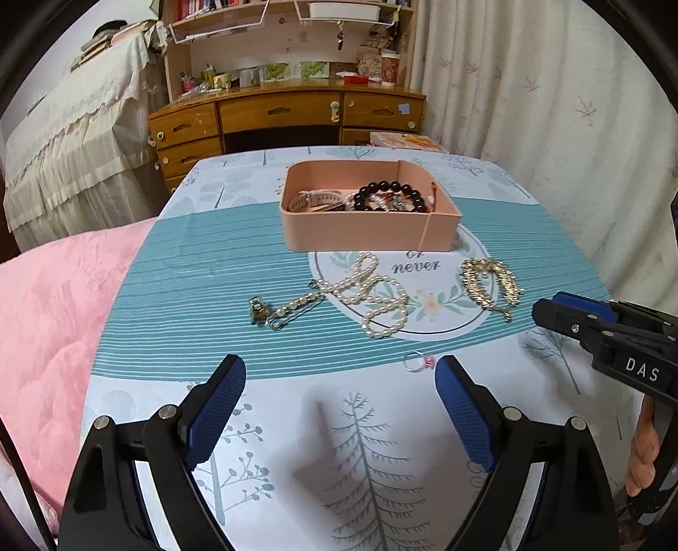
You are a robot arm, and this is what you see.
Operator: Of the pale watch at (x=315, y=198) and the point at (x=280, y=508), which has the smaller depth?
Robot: point at (x=280, y=508)
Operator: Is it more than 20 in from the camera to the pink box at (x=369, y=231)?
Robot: No
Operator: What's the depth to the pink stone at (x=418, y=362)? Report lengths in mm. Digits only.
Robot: 183
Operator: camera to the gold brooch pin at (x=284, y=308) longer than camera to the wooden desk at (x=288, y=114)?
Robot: No
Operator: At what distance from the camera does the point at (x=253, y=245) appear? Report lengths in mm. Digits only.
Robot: 266
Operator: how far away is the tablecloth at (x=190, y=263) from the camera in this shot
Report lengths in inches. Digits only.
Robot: 9.7
